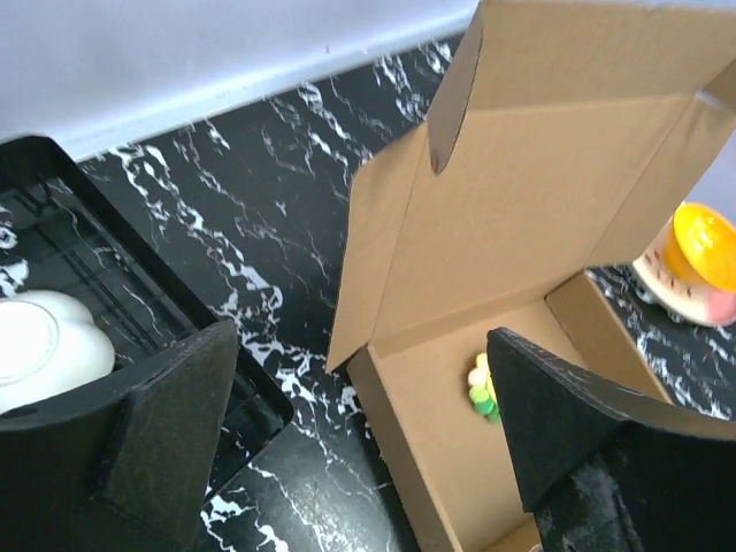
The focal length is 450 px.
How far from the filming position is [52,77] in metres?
0.353

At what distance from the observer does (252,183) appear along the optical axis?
45.0cm

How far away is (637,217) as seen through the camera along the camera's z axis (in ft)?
1.356

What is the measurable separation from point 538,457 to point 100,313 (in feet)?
1.158

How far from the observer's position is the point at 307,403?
14.59 inches

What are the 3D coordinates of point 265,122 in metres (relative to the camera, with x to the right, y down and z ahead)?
(-0.115, -0.173, 0.491)

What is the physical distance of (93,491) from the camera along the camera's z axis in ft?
0.228

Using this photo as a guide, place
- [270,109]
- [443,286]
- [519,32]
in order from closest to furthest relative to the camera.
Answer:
[519,32]
[443,286]
[270,109]

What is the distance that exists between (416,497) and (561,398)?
0.898 ft

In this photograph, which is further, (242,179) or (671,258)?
(671,258)

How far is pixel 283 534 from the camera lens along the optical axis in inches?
12.70

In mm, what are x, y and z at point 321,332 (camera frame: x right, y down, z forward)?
(-43, 47, 402)

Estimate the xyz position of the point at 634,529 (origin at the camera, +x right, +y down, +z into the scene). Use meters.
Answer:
(0.041, 0.038, 0.068)

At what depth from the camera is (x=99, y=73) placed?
1.237 feet

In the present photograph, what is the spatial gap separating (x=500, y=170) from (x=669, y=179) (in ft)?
0.688

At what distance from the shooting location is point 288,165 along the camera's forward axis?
475mm

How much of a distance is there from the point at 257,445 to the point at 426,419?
0.480ft

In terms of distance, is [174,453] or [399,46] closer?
[174,453]

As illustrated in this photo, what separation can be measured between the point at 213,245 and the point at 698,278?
0.559m

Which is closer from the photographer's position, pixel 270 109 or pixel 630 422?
pixel 630 422

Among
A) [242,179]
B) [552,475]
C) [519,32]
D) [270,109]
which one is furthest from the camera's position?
[270,109]

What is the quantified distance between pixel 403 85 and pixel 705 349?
0.513 meters

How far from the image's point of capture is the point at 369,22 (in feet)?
1.919
